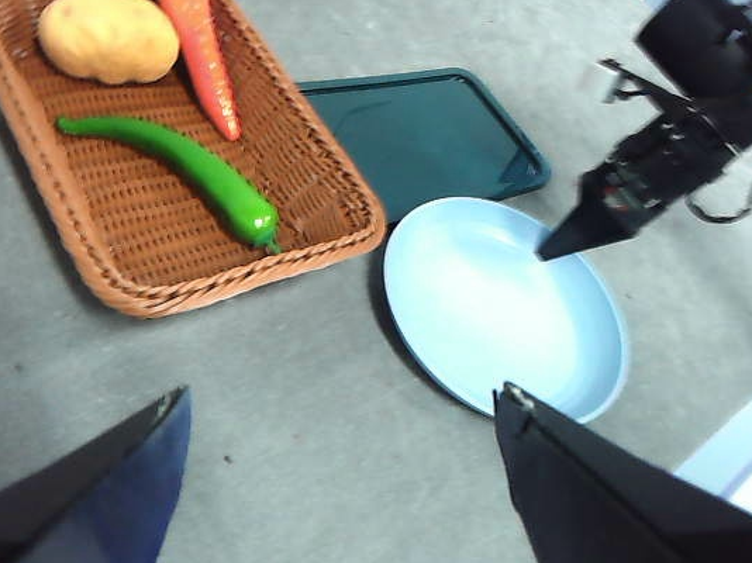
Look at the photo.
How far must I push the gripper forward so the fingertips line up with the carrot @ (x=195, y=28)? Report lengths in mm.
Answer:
391 mm along the approach axis.
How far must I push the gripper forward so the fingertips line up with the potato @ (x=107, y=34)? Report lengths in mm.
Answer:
346 mm along the approach axis.
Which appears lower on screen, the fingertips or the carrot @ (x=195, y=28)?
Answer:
In the frame, the fingertips appear lower than the carrot @ (x=195, y=28).
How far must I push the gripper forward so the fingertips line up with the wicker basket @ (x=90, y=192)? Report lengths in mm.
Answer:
288 mm along the approach axis.
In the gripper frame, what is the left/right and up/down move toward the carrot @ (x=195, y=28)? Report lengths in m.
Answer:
You'd move 0.111 m left and 0.078 m up.
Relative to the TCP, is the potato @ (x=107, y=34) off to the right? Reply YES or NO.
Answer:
NO
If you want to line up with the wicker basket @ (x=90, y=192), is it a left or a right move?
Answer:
Left!
